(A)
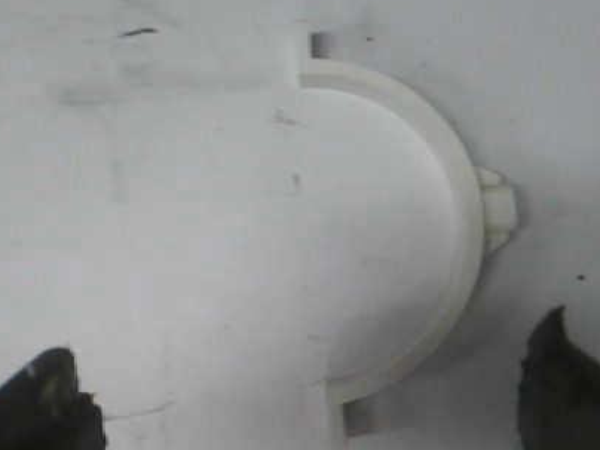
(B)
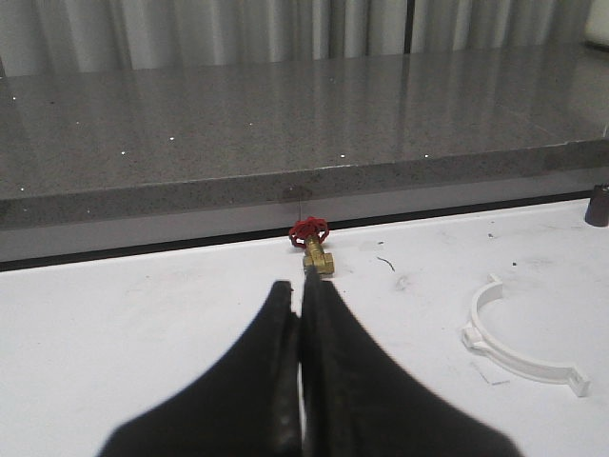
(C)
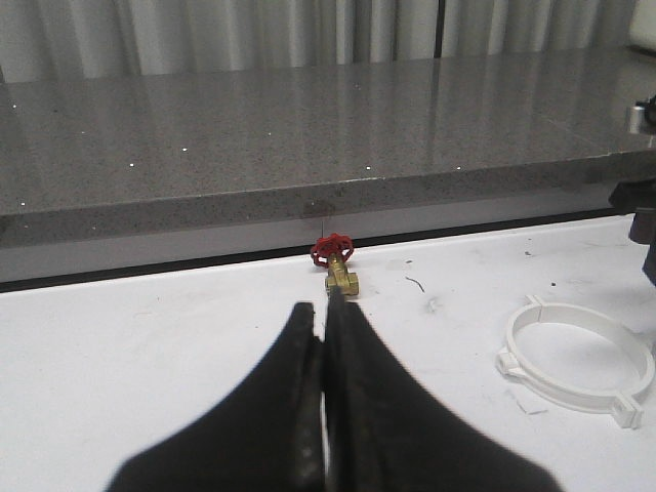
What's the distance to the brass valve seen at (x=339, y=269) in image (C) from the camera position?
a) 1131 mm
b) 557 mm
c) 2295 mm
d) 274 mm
b) 557 mm
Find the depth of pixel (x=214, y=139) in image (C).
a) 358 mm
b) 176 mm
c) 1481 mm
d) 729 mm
d) 729 mm
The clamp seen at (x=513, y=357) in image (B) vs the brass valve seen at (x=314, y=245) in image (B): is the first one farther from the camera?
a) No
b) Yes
a) No
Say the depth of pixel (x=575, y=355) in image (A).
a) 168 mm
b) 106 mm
b) 106 mm
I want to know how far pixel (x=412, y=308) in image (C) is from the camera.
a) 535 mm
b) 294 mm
a) 535 mm
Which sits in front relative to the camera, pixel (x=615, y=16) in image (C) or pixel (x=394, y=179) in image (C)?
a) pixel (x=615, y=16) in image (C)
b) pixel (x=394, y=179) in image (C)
b) pixel (x=394, y=179) in image (C)
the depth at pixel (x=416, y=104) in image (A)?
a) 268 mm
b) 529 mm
a) 268 mm
